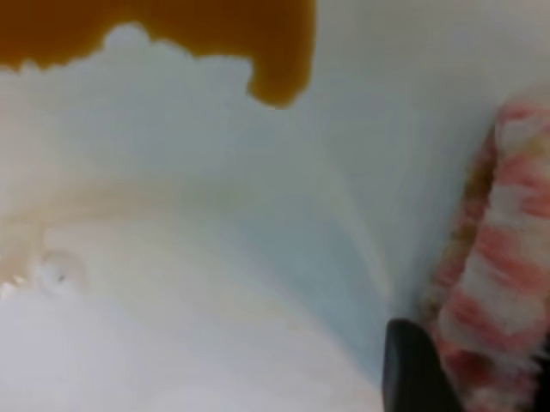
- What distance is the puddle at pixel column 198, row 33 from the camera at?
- Close to 11.9 centimeters.
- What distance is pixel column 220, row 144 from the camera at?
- Close to 12.5 centimeters.
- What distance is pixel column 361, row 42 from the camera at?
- Close to 11.6 centimeters.
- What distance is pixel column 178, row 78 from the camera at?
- Close to 12.2 centimeters.
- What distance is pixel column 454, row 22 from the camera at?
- Close to 11.3 centimeters.
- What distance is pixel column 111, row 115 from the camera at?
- Close to 12.5 centimeters.
